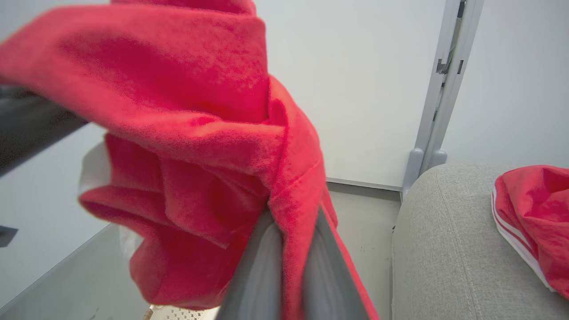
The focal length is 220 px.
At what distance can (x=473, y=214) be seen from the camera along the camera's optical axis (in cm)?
30.0

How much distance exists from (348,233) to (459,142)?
0.436m

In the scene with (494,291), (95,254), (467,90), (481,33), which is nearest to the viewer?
(494,291)

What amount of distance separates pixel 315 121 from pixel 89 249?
91.2 cm

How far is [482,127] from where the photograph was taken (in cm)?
59.9

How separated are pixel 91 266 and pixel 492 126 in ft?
4.218

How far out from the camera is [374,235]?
2.270 feet

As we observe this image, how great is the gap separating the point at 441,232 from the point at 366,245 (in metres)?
0.390

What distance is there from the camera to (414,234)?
0.366m

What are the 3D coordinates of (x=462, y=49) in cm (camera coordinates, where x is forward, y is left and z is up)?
(53.7, -45.6, 28.1)

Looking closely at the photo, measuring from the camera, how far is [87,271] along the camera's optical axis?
2.156 feet

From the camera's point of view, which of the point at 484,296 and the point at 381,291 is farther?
the point at 381,291

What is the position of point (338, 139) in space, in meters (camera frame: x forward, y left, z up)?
(0.770, -0.192, 0.069)

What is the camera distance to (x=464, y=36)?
52.3 cm

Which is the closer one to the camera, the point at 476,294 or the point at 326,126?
the point at 476,294

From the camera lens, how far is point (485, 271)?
23.4cm

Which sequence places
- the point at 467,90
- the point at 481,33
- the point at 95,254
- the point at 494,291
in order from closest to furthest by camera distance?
the point at 494,291 < the point at 481,33 < the point at 467,90 < the point at 95,254

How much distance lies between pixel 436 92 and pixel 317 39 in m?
0.373

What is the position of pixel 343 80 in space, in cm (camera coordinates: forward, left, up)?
(67.2, -18.5, 24.5)

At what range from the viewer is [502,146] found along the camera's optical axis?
601 millimetres

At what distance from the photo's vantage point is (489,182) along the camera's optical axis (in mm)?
344

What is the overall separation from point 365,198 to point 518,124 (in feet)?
1.633
